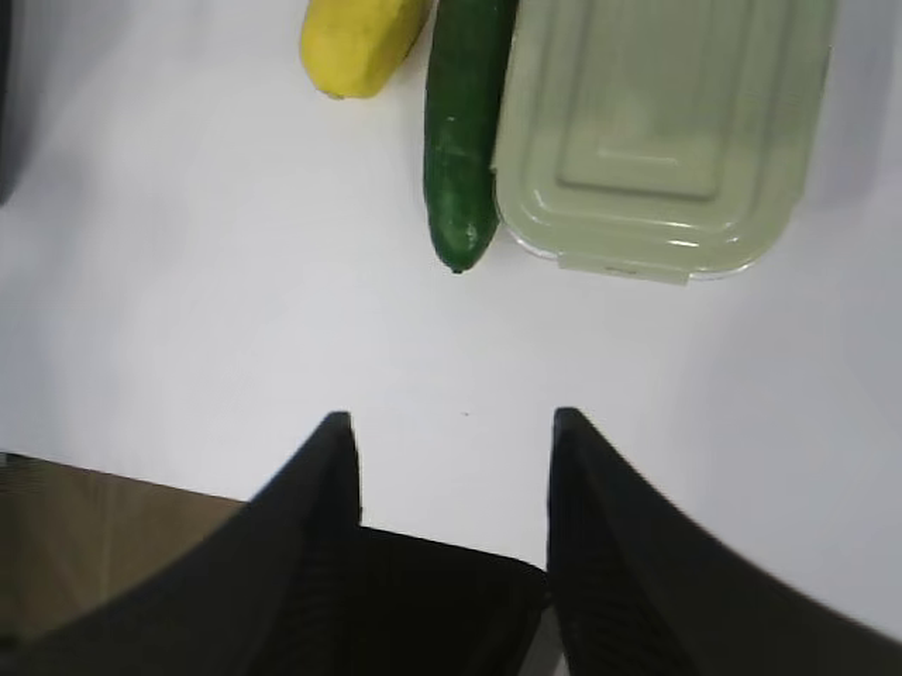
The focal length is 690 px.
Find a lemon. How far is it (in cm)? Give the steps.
Location: (360, 42)
Edge pixels: (300, 49), (412, 49)
Apparent size = 412 - 300 = 112 px
Actual size ~ 4.9 cm
Distance from the camera = focal length * actual size / apparent size = 690 * 4.9 / 112 = 30.2 cm
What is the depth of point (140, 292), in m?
0.38
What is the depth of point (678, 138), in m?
0.24
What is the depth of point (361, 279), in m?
0.34
